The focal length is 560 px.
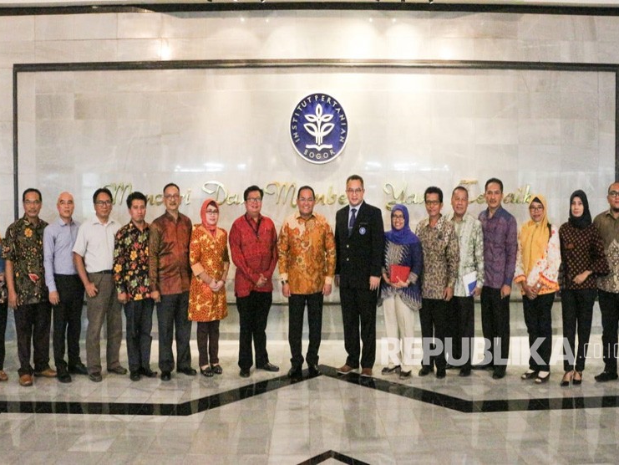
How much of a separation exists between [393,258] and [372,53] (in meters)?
2.72

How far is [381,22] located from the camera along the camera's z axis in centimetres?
627

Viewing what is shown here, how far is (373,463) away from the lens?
3.05 metres

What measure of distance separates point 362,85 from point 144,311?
3416 mm

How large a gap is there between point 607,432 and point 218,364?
3.03 meters

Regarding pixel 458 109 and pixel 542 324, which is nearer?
pixel 542 324

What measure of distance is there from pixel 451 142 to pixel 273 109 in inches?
80.0

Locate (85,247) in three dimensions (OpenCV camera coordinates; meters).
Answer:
(-1.83, 0.12, 4.63)

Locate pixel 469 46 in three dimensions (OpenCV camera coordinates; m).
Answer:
(1.79, -2.08, 6.29)

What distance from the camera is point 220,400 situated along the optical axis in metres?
4.14

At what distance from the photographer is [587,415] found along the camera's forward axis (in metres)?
3.78

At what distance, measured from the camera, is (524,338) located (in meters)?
5.98

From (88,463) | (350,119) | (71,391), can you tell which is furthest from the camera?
(350,119)

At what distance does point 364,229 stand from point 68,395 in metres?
2.64

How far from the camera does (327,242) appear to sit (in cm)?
476

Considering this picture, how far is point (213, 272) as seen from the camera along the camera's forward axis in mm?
4720

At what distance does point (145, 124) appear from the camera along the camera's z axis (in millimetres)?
6349

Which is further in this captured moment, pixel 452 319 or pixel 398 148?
pixel 398 148

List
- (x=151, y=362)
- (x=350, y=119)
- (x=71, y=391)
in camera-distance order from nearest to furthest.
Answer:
(x=71, y=391)
(x=151, y=362)
(x=350, y=119)

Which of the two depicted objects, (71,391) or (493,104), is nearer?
(71,391)

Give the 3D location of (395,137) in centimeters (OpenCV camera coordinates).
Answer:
(97, -106, 631)

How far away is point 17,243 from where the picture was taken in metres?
4.63

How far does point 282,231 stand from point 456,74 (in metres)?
2.99
